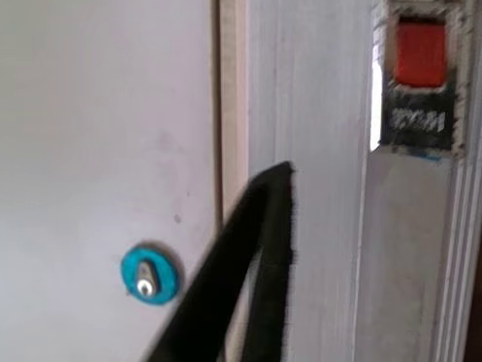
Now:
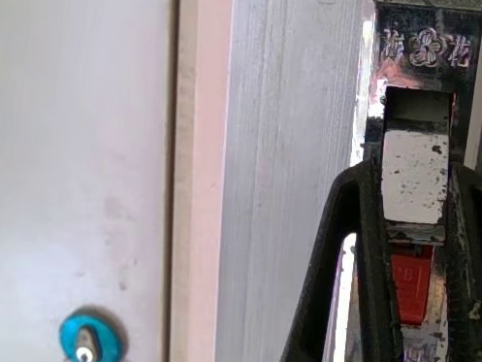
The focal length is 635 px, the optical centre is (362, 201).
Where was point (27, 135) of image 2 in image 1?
[86, 76]
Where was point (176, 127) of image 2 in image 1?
[220, 59]
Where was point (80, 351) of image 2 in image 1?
[141, 284]
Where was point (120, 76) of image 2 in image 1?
[168, 12]
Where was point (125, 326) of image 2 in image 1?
[181, 258]
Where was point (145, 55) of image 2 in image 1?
out of view
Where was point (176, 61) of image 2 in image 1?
out of view
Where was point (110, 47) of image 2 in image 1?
out of view
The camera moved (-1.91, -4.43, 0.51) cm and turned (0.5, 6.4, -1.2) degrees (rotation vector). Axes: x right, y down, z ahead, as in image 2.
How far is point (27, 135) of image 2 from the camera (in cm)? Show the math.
Same point in image 1: (86, 76)
Lens distortion: small
With the camera's turn undone = (86, 76) rotated by (-0.5, -6.4, 1.2) degrees = (0, 68)
Shift in y = 68 − 135 = -67 px
Pixels from centre = 68 − 201 = -133 px
Depth = (focal length × move down − pixels from centre × move ahead) ÷ shift = (635 × (-4.43) − (-133) × 0.51) ÷ (-67) = (-2813.05 − (-67.83)) ÷ (-67) = -2745.22 ÷ (-67) = 41.0 cm
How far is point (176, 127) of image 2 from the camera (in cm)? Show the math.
Same point in image 1: (220, 59)
Lens distortion: small
With the camera's turn undone = (220, 59) rotated by (-0.5, -6.4, 1.2) degrees = (147, 57)
Shift in y = 57 − 127 = -70 px
Pixels from centre = 57 − 201 = -144 px
Depth = (focal length × move down − pixels from centre × move ahead) ÷ shift = (635 × (-4.43) − (-144) × 0.51) ÷ (-70) = (-2813.05 − (-73.44)) ÷ (-70) = -2739.61 ÷ (-70) = 39.1 cm
